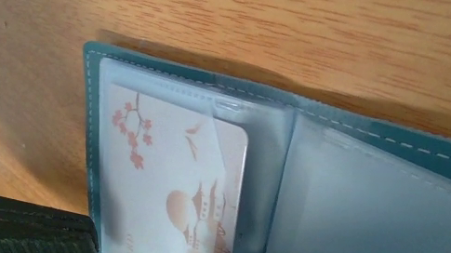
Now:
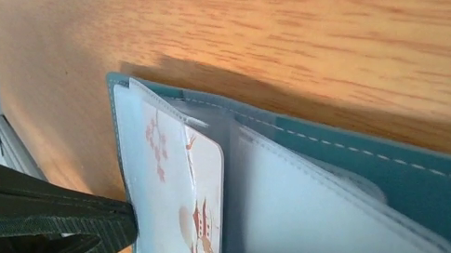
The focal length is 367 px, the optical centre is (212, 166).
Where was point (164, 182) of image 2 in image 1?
[203, 174]
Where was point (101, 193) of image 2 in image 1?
[55, 179]
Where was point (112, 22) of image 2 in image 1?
out of view
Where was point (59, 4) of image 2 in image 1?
out of view
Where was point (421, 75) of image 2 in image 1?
out of view
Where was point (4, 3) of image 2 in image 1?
out of view
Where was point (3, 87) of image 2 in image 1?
out of view
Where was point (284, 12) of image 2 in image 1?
out of view
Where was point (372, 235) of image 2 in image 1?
out of view
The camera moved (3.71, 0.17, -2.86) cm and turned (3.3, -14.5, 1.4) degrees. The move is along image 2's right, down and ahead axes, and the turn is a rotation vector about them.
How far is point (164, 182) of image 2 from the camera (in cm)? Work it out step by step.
Same point in image 1: (203, 174)
Lens distortion: small
With the camera's turn undone = (203, 174) rotated by (-3.3, 14.5, -1.4) degrees = (298, 195)
Shift in x = 298 − 164 = 134 px
Pixels from centre = 298 − 212 = 86 px
Depth = (focal length × move right − pixels from centre × move ahead) ÷ shift = (367 × 3.71 − 86 × (-2.86)) ÷ 134 = (1361.57 − (-245.96)) ÷ 134 = 1607.53 ÷ 134 = 12.0 cm
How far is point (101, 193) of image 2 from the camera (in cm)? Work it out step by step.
Same point in image 1: (55, 179)
Lens distortion: small
With the camera's turn undone = (55, 179) rotated by (-3.3, 14.5, -1.4) degrees = (156, 201)
Shift in x = 156 − 101 = 55 px
Pixels from centre = 156 − 212 = -56 px
Depth = (focal length × move right − pixels from centre × move ahead) ÷ shift = (367 × 3.71 − (-56) × (-2.86)) ÷ 55 = (1361.57 − 160.16) ÷ 55 = 1201.41 ÷ 55 = 21.8 cm
